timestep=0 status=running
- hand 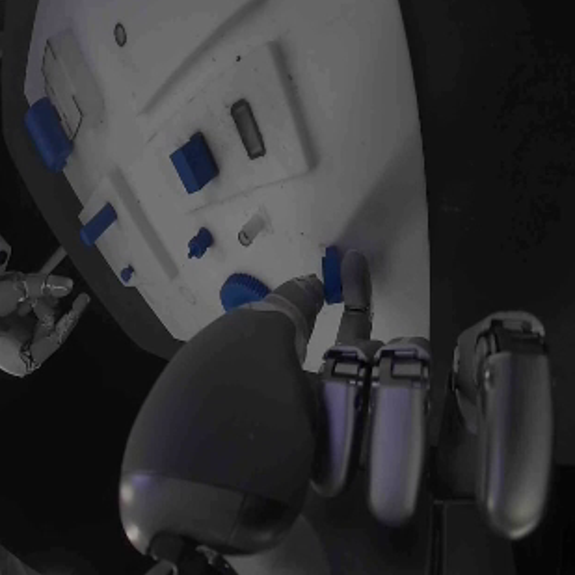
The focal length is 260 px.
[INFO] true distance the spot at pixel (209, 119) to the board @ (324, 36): 65 mm
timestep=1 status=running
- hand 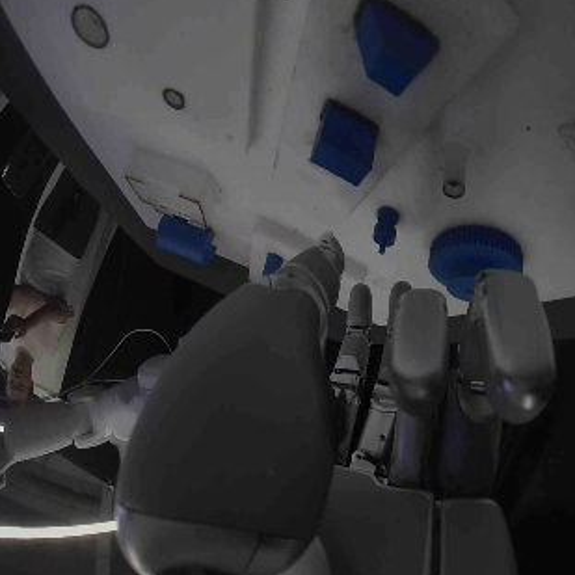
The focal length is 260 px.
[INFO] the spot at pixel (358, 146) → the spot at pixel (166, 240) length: 225 mm
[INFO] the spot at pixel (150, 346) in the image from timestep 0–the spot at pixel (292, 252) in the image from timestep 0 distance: 496 mm
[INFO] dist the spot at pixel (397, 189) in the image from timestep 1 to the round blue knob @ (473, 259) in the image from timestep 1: 51 mm
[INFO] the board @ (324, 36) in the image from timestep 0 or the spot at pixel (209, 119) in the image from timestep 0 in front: the board @ (324, 36) in the image from timestep 0
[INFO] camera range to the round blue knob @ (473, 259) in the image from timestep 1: 112 mm
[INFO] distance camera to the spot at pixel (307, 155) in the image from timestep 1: 112 mm
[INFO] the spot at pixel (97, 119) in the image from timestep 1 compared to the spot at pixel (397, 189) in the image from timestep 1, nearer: the spot at pixel (397, 189) in the image from timestep 1
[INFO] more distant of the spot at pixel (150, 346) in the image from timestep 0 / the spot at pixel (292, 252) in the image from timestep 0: the spot at pixel (150, 346) in the image from timestep 0
